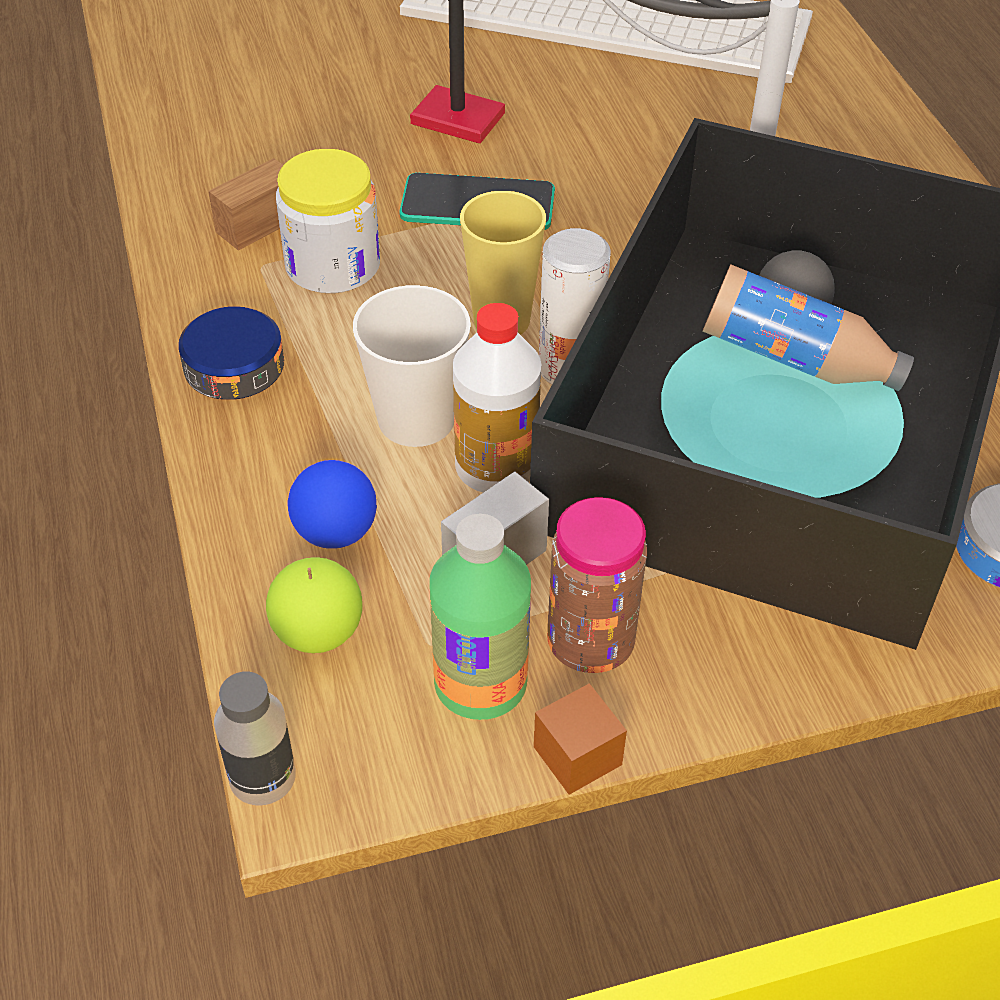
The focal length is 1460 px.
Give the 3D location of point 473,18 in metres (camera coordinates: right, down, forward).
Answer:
(-0.029, -0.523, 1.581)

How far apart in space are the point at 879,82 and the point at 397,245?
22.17 inches

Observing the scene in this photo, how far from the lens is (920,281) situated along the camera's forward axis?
4.276 ft

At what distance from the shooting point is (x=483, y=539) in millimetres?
905

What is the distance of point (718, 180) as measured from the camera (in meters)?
1.308

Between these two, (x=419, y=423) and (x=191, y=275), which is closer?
(x=419, y=423)

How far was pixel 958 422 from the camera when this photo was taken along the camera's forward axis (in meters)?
1.198

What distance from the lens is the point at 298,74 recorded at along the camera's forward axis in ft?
5.019

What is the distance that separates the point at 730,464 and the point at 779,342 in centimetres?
11.0

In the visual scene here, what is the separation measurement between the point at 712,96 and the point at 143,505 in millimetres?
1262

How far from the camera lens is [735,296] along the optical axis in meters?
1.170

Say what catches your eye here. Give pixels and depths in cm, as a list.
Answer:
- can (568, 292): 114.0 cm
- cup (411, 336): 118.0 cm

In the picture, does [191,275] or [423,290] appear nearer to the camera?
[423,290]

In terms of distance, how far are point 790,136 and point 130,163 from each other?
65.6cm

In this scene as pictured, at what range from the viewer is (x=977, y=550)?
1079 millimetres

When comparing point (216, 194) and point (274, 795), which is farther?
point (216, 194)

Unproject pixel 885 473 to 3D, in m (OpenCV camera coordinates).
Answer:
(0.307, -0.021, 1.161)

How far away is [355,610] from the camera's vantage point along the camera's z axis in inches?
40.21
